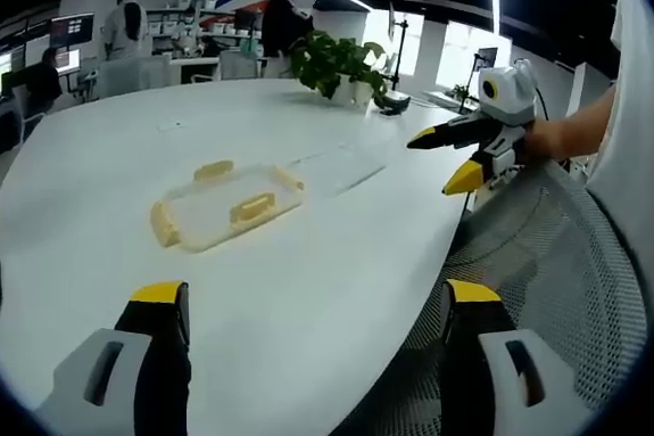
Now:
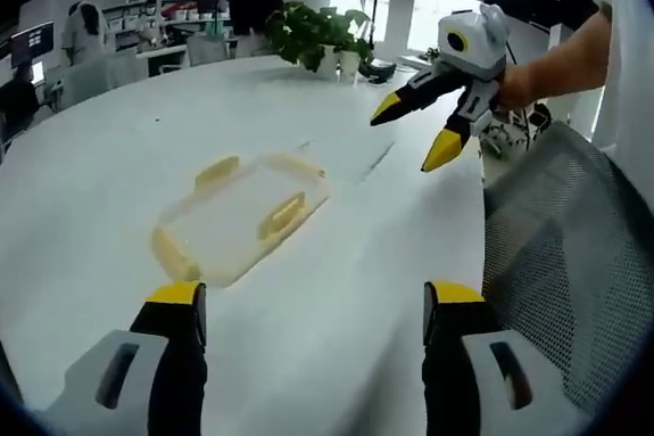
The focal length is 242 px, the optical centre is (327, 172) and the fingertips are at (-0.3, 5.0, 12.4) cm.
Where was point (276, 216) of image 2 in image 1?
[246, 207]
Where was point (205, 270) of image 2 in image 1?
[183, 237]
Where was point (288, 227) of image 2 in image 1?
[257, 218]
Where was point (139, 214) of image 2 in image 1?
[145, 192]
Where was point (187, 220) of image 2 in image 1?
[180, 201]
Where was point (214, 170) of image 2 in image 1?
[210, 168]
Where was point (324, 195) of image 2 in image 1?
[297, 201]
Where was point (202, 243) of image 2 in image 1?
[187, 219]
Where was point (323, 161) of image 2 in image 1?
[308, 175]
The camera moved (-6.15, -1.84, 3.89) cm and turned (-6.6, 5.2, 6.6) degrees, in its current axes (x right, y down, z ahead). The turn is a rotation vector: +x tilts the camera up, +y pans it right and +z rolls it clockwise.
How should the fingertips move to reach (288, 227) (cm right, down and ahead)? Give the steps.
Same point in image 1: (257, 218)
Lens distortion: small
With the camera's turn undone = (257, 218) rotated by (6.6, -5.2, -6.6) degrees = (238, 200)
Shift in x = 238 - 288 = -50 px
Pixels from centre = 238 - 327 = -89 px
Depth = (focal length × move right - pixels from centre × move ahead) / shift = (242 × (-6.15) - (-89) × 3.89) / (-50) = (-1488.3 - (-346.21)) / (-50) = -1142.09 / (-50) = 22.8 cm
Right of the camera ≈ -3.8 cm
Down from the camera ≈ 5.3 cm
From the fingertips = (right, down, depth) - fingertips = (-3.8, 5.3, 22.8) - (-0.3, 5.0, 12.4) = (-3.5, 0.3, 10.4) cm
Would closing now pinch that exact spot? no
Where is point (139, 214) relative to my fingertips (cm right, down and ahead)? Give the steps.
Same point in image 1: (145, 192)
Lens distortion: too large to triangulate
Depth by eye ≈ 20.6 cm
Right of the camera ≈ -20.9 cm
Down from the camera ≈ 4.7 cm
From the fingertips = (right, down, depth) - fingertips = (-20.9, 4.7, 20.6) - (-0.3, 5.0, 12.4) = (-20.6, -0.3, 8.2) cm
Would closing now pinch that exact spot? no
